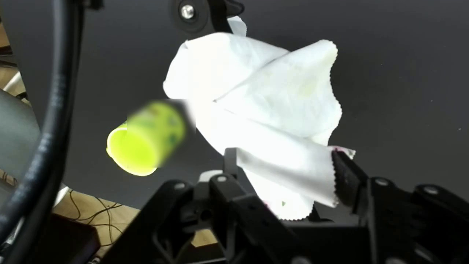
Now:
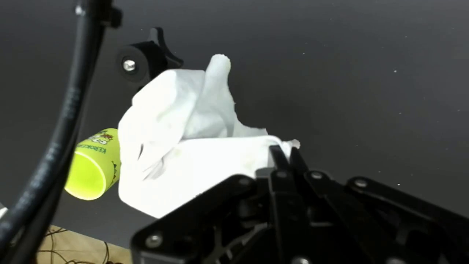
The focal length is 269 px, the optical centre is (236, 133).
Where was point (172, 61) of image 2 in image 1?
[231, 5]
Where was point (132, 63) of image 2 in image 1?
[191, 8]
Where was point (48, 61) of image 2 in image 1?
[90, 40]
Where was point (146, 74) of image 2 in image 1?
[207, 22]
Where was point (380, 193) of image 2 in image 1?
on the gripper
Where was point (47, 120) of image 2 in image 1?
[95, 100]
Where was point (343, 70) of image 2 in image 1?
[418, 12]
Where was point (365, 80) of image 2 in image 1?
[447, 21]
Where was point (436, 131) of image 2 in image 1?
out of view
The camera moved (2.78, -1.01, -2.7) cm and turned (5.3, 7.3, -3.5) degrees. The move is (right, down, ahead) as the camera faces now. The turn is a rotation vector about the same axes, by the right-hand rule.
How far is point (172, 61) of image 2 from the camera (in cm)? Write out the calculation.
In image 1: (231, 5)
Lens distortion: small
Without the rotation = (231, 5) rotated by (-5.3, -7.3, 3.5) degrees = (204, 32)
Shift in x = 204 - 172 = 32 px
Pixels from centre = 204 - 236 = -32 px
Depth = (focal length × move right - pixels from centre × move ahead) / shift = (269 × 2.78 - (-32) × (-2.7)) / 32 = (747.82 - 86.4) / 32 = 661.42 / 32 = 20.7 cm
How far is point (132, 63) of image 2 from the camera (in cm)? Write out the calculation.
In image 1: (191, 8)
Lens distortion: small
Without the rotation = (191, 8) rotated by (-5.3, -7.3, 3.5) degrees = (164, 31)
Shift in x = 164 - 132 = 32 px
Pixels from centre = 164 - 236 = -72 px
Depth = (focal length × move right - pixels from centre × move ahead) / shift = (269 × 2.78 - (-72) × (-2.7)) / 32 = (747.82 - 194.4) / 32 = 553.42 / 32 = 17.3 cm
